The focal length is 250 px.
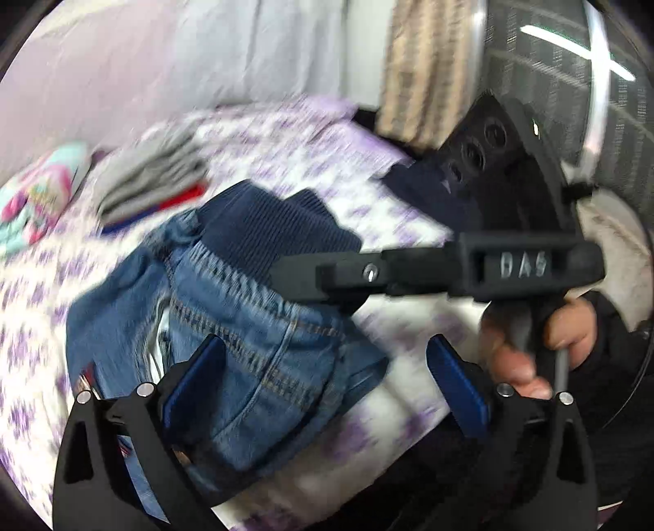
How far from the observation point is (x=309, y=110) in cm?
76.4

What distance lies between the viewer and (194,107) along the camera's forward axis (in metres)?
0.609

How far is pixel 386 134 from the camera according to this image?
2.499ft

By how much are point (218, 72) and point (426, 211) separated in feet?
2.494

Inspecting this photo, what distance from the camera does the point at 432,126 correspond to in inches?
27.24

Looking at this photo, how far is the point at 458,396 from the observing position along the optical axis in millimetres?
77

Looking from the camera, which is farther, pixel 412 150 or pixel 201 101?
pixel 412 150

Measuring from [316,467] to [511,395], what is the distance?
0.131 meters

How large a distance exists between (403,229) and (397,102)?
22.13 inches

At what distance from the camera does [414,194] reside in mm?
471

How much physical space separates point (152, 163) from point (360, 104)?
919 millimetres

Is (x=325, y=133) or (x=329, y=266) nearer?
(x=329, y=266)

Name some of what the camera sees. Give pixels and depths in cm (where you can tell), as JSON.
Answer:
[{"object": "denim pants", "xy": [261, 347]}, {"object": "bed", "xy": [310, 139], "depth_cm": 76.9}]

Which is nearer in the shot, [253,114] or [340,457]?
[340,457]

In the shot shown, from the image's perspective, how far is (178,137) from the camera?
0.342 metres

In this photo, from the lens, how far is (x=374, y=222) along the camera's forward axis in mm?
392

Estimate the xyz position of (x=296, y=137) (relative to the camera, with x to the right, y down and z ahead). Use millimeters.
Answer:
(-94, -432, 746)

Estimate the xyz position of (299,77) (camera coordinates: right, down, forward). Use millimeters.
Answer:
(-99, -735, 759)
